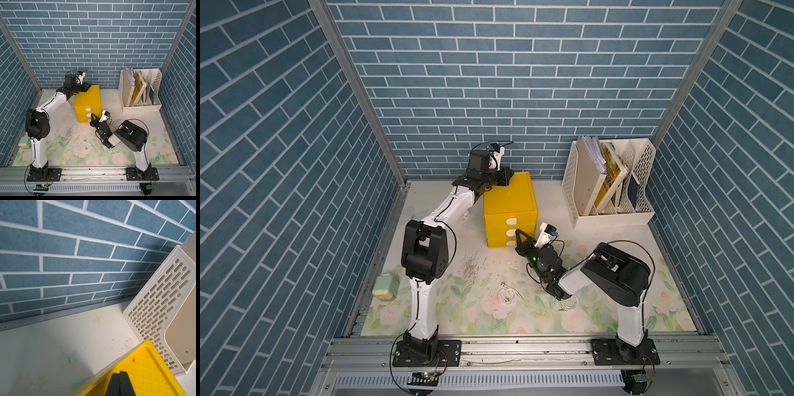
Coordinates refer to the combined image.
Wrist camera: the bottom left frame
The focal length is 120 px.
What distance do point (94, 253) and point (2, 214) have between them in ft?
0.495

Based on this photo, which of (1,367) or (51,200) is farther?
(1,367)

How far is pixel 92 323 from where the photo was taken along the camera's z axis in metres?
0.384

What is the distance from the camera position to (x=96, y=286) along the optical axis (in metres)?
0.388

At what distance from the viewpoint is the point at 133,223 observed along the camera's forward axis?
26.5cm

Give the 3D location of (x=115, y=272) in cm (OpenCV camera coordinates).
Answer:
(5.8, -7.4, 37.0)

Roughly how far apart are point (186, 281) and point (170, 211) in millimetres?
167

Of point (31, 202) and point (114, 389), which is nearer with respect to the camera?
point (114, 389)

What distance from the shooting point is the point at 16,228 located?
0.201 metres

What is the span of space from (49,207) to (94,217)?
2.80 inches

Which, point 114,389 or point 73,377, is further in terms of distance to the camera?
point 73,377

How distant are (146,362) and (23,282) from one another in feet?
0.885

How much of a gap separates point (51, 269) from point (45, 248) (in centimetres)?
4.7

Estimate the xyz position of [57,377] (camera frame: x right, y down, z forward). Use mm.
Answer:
(-89, 170, 279)

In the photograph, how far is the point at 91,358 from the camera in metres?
0.319

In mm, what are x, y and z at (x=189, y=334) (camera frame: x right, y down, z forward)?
(246, 91, 276)

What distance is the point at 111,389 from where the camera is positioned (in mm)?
69

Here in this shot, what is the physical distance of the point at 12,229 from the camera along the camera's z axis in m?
0.201

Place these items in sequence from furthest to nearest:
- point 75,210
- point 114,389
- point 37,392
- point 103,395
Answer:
point 37,392 > point 75,210 > point 103,395 > point 114,389

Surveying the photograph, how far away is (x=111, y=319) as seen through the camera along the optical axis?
414 millimetres

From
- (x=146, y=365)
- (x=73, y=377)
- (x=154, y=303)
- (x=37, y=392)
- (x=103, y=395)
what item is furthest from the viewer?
(x=154, y=303)

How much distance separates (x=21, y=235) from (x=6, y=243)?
0.024 metres

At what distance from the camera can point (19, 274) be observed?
0.257m
